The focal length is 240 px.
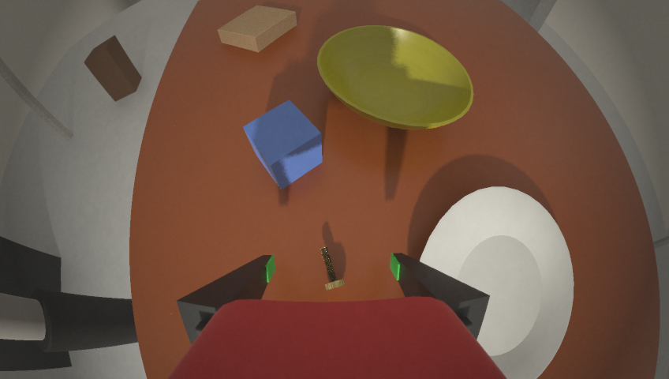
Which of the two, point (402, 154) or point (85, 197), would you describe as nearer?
point (402, 154)

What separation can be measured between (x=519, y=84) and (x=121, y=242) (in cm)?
148.1

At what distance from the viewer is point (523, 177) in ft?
0.697

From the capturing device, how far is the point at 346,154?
214 millimetres

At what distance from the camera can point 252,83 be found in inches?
9.83

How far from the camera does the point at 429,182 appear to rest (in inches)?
8.09

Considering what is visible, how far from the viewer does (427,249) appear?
0.534ft

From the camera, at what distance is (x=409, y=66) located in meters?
0.255

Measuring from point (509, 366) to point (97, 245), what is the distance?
1.536 meters

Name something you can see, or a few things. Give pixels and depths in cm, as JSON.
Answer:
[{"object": "bowl", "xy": [395, 77], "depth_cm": 25.3}, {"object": "cube", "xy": [285, 143], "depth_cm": 16.6}, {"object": "plate", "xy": [511, 270], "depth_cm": 16.9}, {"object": "box", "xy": [257, 28], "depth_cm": 26.0}, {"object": "bolt", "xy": [330, 270], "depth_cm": 16.6}]

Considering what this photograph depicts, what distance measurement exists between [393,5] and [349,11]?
0.098 metres

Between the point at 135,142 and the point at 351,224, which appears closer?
the point at 351,224

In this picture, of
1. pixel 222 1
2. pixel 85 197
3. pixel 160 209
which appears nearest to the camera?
pixel 160 209

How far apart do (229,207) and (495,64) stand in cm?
43.1

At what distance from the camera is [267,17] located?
273 mm

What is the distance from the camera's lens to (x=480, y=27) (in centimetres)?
35.0

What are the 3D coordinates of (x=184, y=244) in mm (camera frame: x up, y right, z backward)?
(-48, -131, -177)

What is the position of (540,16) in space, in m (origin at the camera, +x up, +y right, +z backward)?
(1.447, 1.725, -1.085)
